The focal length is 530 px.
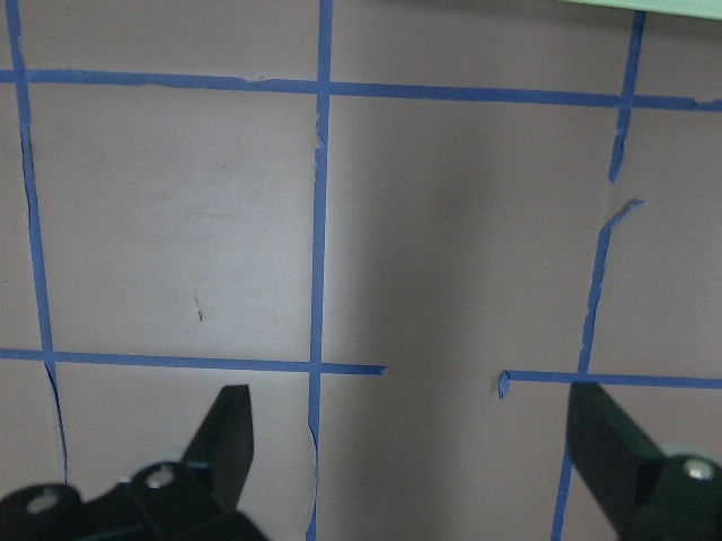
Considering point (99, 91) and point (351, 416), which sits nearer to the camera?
point (99, 91)

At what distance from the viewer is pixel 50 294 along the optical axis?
0.45m

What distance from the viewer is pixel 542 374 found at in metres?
0.47

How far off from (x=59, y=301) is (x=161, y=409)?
0.13 m

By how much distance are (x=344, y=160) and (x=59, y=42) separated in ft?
0.78

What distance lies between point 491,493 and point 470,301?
0.638 ft

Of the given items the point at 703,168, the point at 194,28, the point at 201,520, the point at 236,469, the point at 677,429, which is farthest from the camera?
the point at 677,429

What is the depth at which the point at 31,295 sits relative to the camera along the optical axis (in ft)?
1.49

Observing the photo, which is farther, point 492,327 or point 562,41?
point 492,327

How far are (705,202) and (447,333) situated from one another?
0.782 feet

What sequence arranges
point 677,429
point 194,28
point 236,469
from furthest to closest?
point 677,429
point 194,28
point 236,469

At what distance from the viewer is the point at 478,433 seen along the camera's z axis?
487mm

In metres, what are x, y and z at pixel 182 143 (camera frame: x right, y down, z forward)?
(-0.150, -0.100, 0.420)

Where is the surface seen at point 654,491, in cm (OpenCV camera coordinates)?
(5.1, 4.0, 9.4)

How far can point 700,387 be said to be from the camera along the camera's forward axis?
0.47m

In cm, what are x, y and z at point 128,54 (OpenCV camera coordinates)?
(-18.6, -16.5, 40.5)

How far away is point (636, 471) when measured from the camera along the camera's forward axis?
108mm

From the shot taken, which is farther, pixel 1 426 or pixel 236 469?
pixel 1 426

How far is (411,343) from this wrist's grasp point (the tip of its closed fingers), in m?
0.31

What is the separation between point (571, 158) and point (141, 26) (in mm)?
350

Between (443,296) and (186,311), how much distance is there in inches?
8.76

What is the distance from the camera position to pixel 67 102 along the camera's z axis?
41.3 cm

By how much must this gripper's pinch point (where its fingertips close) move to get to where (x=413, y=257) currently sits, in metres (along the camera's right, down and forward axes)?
(0.025, -0.048, 0.286)

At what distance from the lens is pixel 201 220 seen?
1.429ft

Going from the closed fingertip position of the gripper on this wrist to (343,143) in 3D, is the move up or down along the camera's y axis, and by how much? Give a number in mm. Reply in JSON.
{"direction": "up", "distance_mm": 139}

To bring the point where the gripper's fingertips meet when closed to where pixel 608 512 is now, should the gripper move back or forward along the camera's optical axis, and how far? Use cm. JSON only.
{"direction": "back", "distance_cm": 4.0}

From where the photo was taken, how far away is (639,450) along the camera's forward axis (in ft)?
0.36
